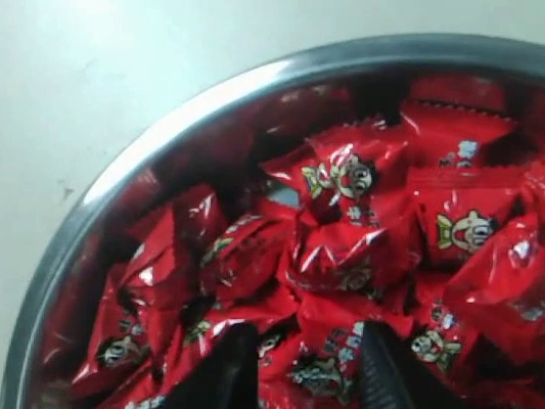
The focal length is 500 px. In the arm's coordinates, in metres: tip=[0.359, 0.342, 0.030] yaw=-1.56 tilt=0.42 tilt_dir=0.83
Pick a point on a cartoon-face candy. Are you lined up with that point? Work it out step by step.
Cartoon-face candy: at (469, 232)
Spot straight below the gripper: (332, 333)
Gap right in the picture ~ 0.035 m
Gap up in the picture ~ 0.030 m
Picture right, in the arm's axes = (cos(yaw), sin(yaw)) = (cos(-1.56), sin(-1.56)) = (0.011, -1.000)
Picture up, in the arm's axes = (-sin(yaw), cos(yaw)) = (1.000, 0.011)
Move = gap right * picture right + gap up * picture up = 0.035 * (0.011, -1.000) + 0.030 * (1.000, 0.011) = (0.030, -0.035) m
Goal = tip + move = (0.359, 0.342) + (0.030, -0.035) = (0.389, 0.307) m
Length of the move = sqrt(0.030**2 + (-0.035)**2) = 0.046 m
Lined up (within 0.02 m)? 0.046 >= 0.02, so no
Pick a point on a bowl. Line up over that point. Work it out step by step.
Bowl: at (246, 120)
Spot straight below the gripper: (332, 333)
Gap right in the picture ~ -0.025 m
Gap up in the picture ~ 0.059 m
Picture right, in the arm's axes = (cos(yaw), sin(yaw)) = (cos(-1.56), sin(-1.56)) = (0.011, -1.000)
Picture up, in the arm's axes = (-sin(yaw), cos(yaw)) = (1.000, 0.011)
Move = gap right * picture right + gap up * picture up = -0.025 * (0.011, -1.000) + 0.059 * (1.000, 0.011) = (0.059, 0.026) m
Goal = tip + move = (0.359, 0.342) + (0.059, 0.026) = (0.418, 0.368) m
Length of the move = sqrt(0.059**2 + 0.026**2) = 0.064 m
Lined up to begin with (within 0.02 m)? 0.064 >= 0.02, so no
